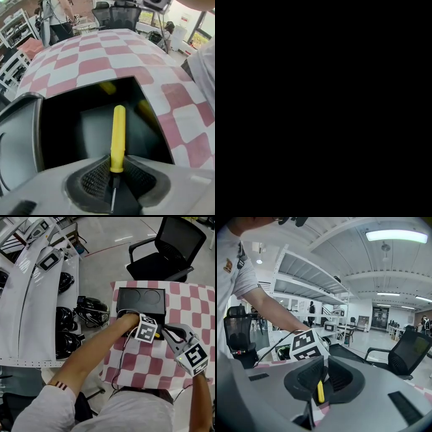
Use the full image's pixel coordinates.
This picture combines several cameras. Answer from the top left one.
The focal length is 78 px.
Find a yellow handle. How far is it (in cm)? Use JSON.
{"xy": [117, 124], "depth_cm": 9.4}
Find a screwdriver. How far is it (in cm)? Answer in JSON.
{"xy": [117, 142], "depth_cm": 8.7}
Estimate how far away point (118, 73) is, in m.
0.176
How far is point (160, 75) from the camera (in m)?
0.177
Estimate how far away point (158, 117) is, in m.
0.139
